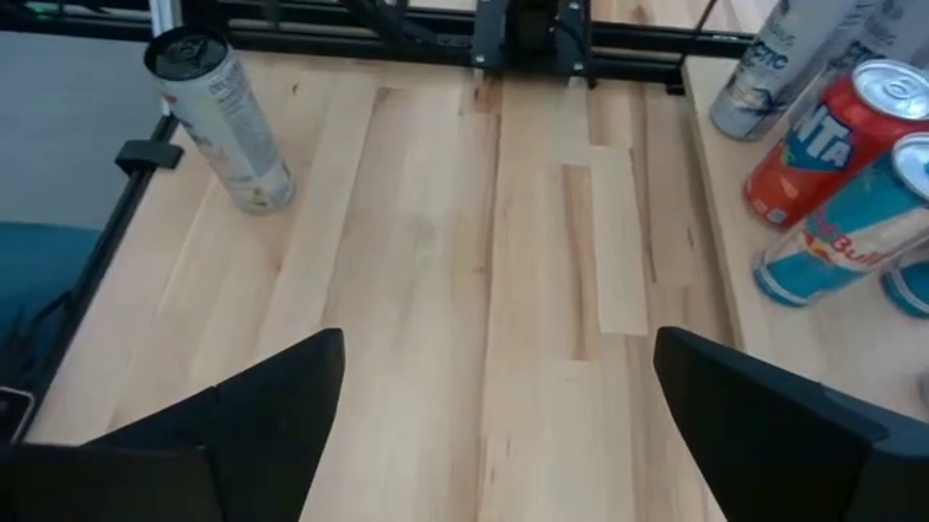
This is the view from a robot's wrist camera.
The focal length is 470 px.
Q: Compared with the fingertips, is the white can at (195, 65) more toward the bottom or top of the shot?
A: Top.
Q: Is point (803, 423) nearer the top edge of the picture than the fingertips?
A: No.
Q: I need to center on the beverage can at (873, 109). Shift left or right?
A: right
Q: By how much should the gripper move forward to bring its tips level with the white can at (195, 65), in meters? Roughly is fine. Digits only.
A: 0.24
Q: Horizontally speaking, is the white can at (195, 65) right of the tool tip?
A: No.
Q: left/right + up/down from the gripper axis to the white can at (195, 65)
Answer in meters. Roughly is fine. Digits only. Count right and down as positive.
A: [-0.19, -0.07]
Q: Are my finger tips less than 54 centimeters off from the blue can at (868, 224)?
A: Yes.
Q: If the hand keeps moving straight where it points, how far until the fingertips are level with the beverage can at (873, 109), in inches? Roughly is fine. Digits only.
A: 8
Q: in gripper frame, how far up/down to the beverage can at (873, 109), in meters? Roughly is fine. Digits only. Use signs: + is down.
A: -0.04
